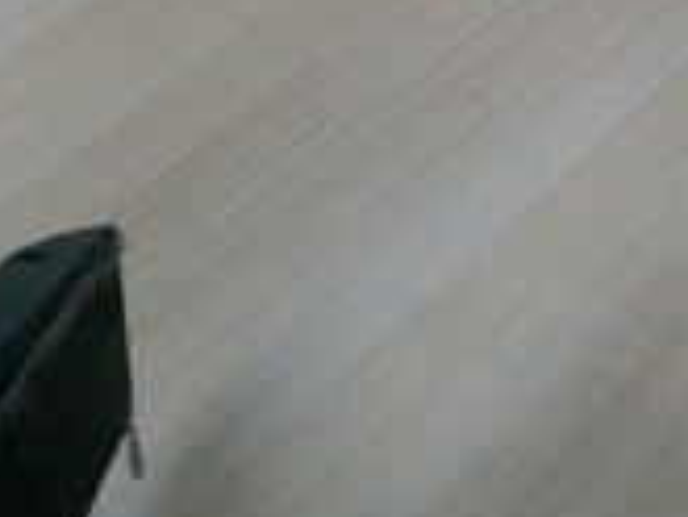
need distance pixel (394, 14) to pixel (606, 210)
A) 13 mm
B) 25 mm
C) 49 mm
C)

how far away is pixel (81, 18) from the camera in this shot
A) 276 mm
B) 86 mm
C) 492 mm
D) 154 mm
D)

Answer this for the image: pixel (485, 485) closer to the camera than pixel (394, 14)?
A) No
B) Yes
B)

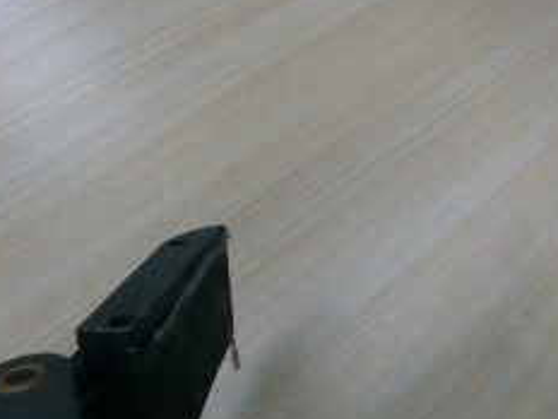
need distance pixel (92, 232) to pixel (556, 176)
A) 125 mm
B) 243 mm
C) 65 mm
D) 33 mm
A)

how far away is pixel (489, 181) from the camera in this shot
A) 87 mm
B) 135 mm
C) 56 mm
B)

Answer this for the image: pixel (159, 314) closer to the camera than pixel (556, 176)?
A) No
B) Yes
B)

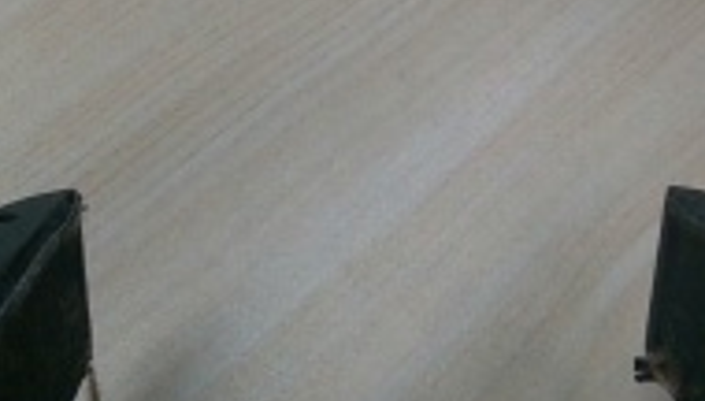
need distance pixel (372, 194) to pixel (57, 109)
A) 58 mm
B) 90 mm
A)

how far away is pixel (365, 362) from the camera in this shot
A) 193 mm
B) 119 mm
B)

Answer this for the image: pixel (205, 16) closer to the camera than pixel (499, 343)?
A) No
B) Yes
A)

